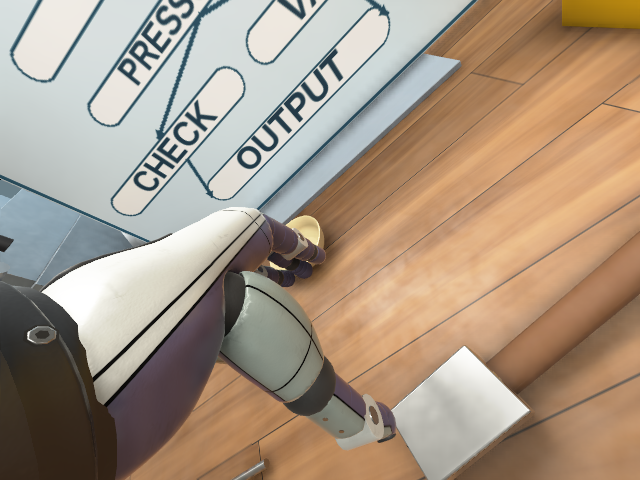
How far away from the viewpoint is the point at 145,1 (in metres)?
0.36

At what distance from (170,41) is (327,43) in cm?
25.0

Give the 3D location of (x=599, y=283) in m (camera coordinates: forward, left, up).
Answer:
(0.193, -0.209, -0.032)

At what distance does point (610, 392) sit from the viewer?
0.19 m

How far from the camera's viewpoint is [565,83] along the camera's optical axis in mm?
317

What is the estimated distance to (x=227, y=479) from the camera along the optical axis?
0.35 meters

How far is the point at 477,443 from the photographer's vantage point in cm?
18.2

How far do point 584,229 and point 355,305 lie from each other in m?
0.25

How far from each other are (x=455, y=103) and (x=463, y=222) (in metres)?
0.23

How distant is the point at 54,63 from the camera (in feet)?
1.21

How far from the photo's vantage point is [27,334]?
39mm

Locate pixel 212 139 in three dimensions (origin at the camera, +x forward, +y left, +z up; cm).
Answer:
(49.4, 20.5, 19.2)

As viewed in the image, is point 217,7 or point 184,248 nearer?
point 184,248

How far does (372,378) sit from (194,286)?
0.29m

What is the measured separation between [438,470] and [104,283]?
0.802 feet

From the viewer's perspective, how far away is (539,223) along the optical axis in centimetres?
26.5

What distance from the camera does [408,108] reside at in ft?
1.52

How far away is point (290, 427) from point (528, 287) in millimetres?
315

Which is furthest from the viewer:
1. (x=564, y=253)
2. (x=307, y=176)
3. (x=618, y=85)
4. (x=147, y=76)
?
(x=307, y=176)

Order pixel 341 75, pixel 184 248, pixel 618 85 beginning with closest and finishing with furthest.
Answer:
pixel 184 248 < pixel 618 85 < pixel 341 75

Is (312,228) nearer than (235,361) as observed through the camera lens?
No

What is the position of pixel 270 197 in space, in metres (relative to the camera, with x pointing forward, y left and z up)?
(0.610, 0.117, 0.100)
